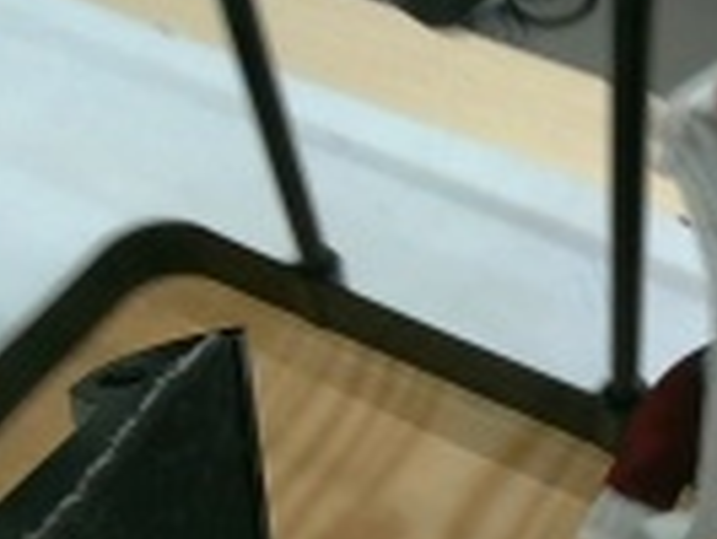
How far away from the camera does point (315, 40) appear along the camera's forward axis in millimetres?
460

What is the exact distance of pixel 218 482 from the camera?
0.092m

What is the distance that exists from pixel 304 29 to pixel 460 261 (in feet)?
0.501

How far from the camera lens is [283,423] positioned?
1.021ft

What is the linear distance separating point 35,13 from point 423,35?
13.7cm

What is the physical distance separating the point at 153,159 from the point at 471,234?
10.7cm

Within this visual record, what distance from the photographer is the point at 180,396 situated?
0.087m

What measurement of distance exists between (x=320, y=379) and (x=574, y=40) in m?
1.122

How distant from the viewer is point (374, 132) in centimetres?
39.4

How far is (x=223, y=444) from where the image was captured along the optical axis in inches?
3.66

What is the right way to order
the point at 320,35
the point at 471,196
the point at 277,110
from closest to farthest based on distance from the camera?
the point at 277,110, the point at 471,196, the point at 320,35

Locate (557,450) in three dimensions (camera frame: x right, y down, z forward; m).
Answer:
(0.050, 0.045, 0.291)

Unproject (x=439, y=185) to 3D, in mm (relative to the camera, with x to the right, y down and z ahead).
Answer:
(26, -26, 373)

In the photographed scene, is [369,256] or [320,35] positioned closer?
[369,256]

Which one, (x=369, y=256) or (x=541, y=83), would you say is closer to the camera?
(x=369, y=256)

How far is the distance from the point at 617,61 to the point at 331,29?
10.99 inches

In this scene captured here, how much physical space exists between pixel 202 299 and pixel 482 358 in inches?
3.44

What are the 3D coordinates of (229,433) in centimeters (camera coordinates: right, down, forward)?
(-1.0, 1.3, 9.5)

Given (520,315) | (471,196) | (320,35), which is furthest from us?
(320,35)

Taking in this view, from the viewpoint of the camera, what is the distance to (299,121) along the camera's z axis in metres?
0.402

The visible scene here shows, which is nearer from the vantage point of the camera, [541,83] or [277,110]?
[277,110]

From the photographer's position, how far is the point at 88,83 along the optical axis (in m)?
0.426

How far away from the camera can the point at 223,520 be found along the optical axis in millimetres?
92
